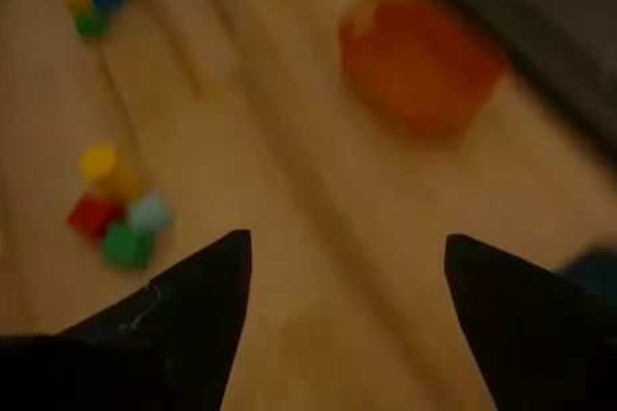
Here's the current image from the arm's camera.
1. What's the distance to the yellow block at (110, 174) from the camera position?
A) 34.6 centimetres
B) 17.4 centimetres
A
2. What's the distance to the blue cube at (147, 212) from the camera position?
A) 63.7 centimetres
B) 37.1 centimetres
B
3. What's the distance to the red block at (94, 212) from the camera position?
A) 12.8 centimetres
B) 18.0 centimetres
C) 35.8 centimetres
D) 25.4 centimetres
C
